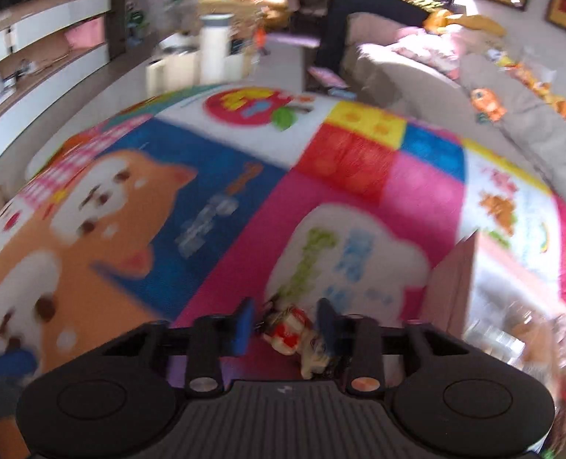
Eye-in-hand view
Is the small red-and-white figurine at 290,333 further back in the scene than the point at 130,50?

No

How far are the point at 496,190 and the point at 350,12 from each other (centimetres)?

200.1 cm

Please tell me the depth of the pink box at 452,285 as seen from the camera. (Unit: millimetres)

164 mm

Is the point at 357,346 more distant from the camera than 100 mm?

No

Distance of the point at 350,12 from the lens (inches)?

59.9 in

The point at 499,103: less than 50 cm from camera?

No

